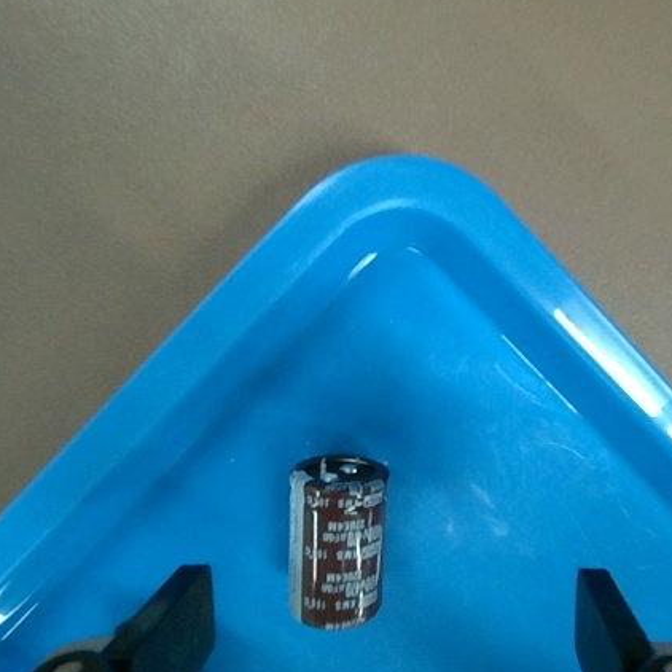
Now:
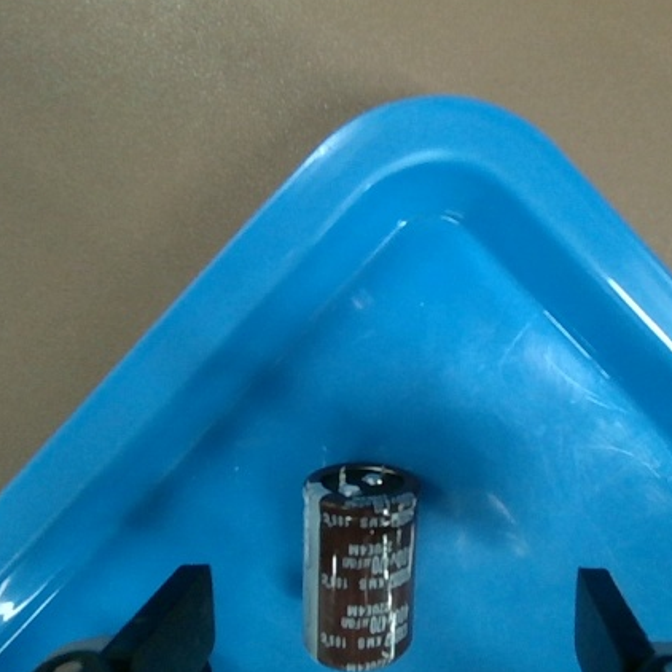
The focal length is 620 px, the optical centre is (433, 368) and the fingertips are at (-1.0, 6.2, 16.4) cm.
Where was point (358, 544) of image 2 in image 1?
[336, 521]
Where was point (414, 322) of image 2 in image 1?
[385, 335]
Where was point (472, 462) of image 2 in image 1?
[432, 454]
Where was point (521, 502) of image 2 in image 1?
[475, 488]
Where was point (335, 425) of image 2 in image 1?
[316, 423]
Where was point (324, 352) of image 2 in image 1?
[308, 361]
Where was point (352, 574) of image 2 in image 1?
[331, 546]
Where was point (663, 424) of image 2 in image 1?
[597, 426]
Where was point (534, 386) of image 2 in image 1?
[486, 390]
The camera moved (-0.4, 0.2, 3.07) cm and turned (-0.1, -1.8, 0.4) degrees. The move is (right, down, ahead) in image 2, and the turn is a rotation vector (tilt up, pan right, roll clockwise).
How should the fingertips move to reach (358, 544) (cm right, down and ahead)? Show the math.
Match in image 1: (336, 521)
Lens distortion: small
Without the rotation = (336, 521) rotated by (0.1, 1.8, -0.4) degrees = (357, 520)
Shift in y = 520 - 544 = -24 px
Pixels from centre = 520 - 368 = 152 px
Depth = (focal length × move down - pixels from centre × move ahead) / shift = (620 × 0.2 - 152 × 3.07) / (-24) = (124 - 466.64) / (-24) = -342.64 / (-24) = 14.3 cm
Right of the camera = (x - centre x) × depth / focal length = (358 - 433) × 14.3 / 620 = -1.7 cm
Down from the camera = (y - centre y) × depth / focal length = (544 - 368) × 14.3 / 620 = 4.1 cm
From the fingertips = (right, down, depth) - fingertips = (-1.7, 4.1, 14.3) - (-1.0, 6.2, 16.4) = (-0.7, -2.1, -2.1) cm
Between the fingers? no
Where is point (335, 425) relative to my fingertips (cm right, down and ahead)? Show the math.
Match in image 1: (316, 423)
Lens distortion: small
Without the rotation = (316, 423) rotated by (0.1, 1.8, -0.4) degrees = (336, 422)
Shift in y = 422 - 425 = -3 px, too small to triangulate
Estimated depth ≈ 17.1 cm
Right of the camera = (x - centre x) × depth / focal length = (335 - 433) × 17.1 / 620 = -2.7 cm
Down from the camera = (y - centre y) × depth / focal length = (425 - 368) × 17.1 / 620 = 1.6 cm
From the fingertips = (right, down, depth) - fingertips = (-2.7, 1.6, 17.1) - (-1.0, 6.2, 16.4) = (-1.7, -4.6, 0.7) cm
Between the fingers? no
